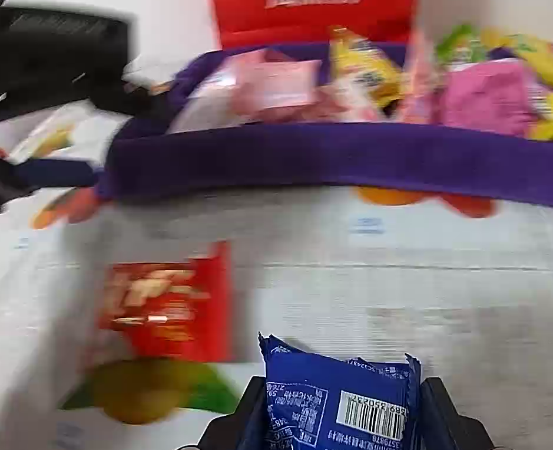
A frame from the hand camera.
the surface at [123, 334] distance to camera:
137 mm.
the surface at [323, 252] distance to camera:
168 mm.
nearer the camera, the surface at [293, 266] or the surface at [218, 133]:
The surface at [293, 266].
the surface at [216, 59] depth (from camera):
357 mm.
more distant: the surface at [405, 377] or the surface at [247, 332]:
The surface at [247, 332].
